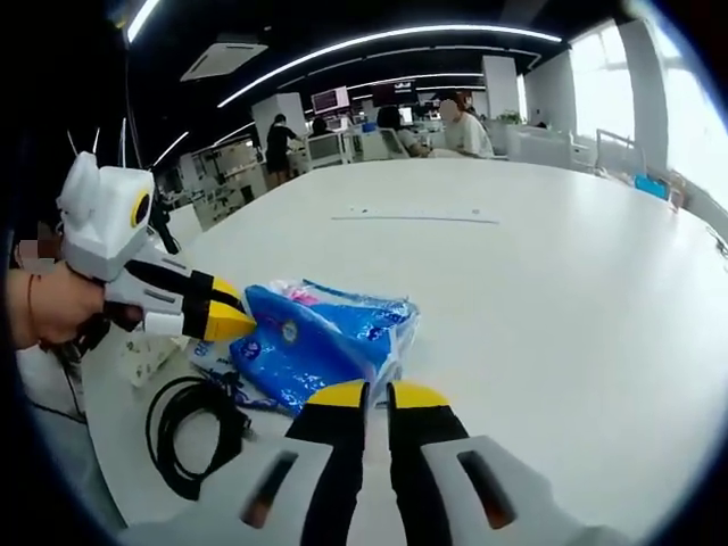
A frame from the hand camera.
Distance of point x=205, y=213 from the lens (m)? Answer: 3.763 m
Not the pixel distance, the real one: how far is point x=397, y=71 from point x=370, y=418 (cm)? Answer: 612.9 cm
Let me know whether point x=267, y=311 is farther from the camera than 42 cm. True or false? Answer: False
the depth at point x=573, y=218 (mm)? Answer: 313 mm
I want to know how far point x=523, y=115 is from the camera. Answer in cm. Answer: 371.9 cm
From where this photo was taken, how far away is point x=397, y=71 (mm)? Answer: 3947 mm
